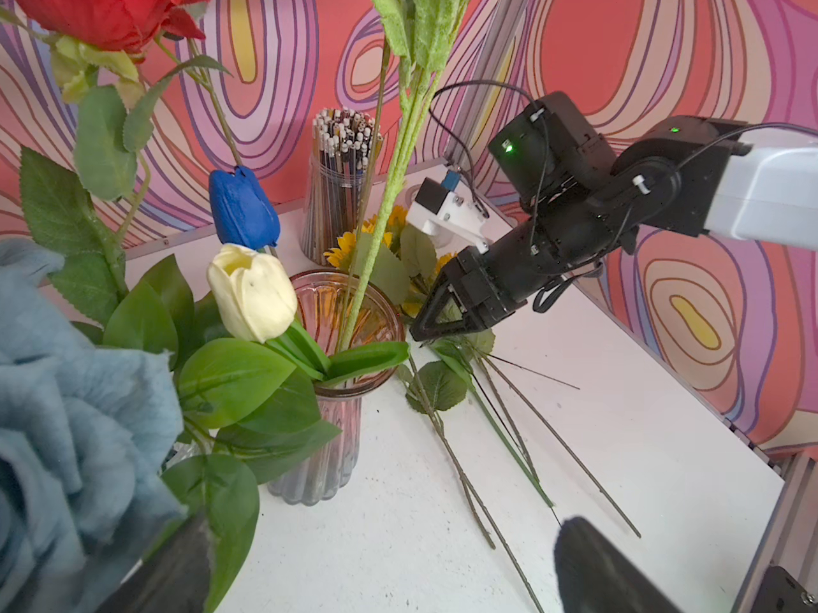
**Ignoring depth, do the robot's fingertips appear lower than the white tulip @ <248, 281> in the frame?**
Yes.

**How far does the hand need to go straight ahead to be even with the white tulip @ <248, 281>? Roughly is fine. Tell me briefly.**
The along-axis distance from the fingertips to the white tulip @ <248, 281> works out to 9 centimetres.

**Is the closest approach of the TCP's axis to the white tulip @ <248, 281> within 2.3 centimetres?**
No

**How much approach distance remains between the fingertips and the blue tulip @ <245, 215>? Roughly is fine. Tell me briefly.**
The approach-axis offset between the TCP and the blue tulip @ <245, 215> is 15 centimetres.

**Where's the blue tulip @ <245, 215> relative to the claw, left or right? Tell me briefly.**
To reach the blue tulip @ <245, 215>, the hand has to go left.

